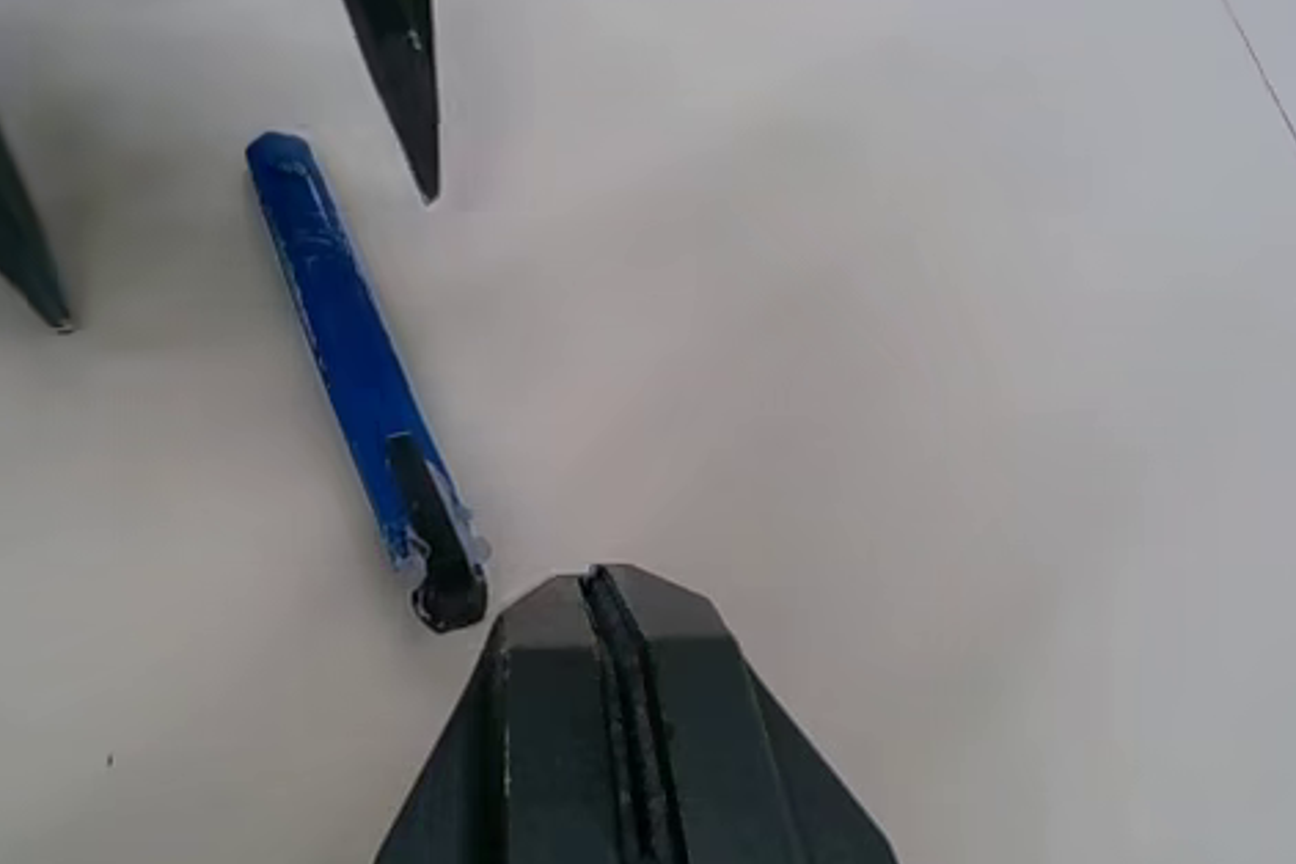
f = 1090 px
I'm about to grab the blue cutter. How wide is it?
About 1.3 cm.
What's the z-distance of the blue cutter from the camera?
About 17.3 cm.
